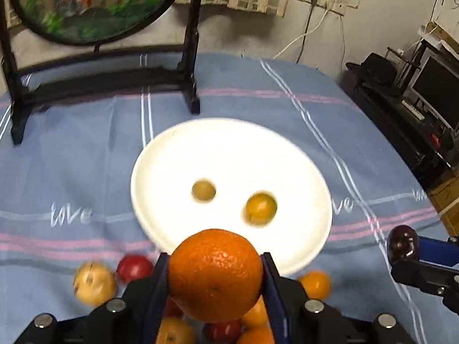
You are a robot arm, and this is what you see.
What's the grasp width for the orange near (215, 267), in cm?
Somewhere near 4.0 cm.
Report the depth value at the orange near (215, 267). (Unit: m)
I'd say 0.096 m.
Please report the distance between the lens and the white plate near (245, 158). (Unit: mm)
It's roughly 369 mm from the lens.
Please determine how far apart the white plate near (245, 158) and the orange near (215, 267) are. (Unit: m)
0.289 m
